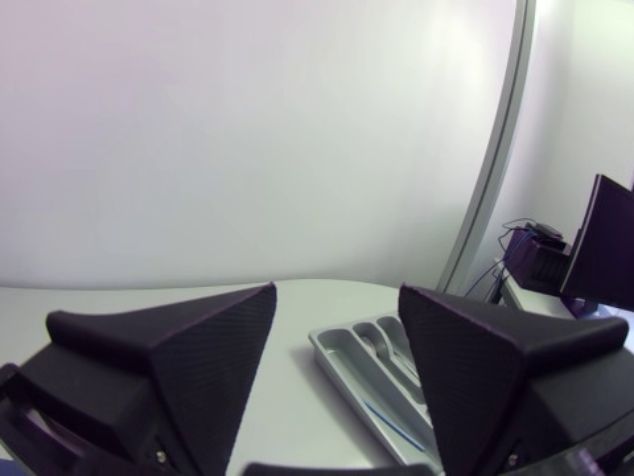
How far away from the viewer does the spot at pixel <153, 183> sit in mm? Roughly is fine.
550
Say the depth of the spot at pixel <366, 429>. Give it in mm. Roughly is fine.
421
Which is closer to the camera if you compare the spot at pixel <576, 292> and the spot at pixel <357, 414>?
spot at pixel <357, 414>
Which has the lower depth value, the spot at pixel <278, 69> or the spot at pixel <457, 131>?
spot at pixel <278, 69>
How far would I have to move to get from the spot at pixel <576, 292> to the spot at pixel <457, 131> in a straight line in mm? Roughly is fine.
757
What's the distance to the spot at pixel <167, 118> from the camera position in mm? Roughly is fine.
506
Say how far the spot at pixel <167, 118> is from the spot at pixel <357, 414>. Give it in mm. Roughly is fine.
649
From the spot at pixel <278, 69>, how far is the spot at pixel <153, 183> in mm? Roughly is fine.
355
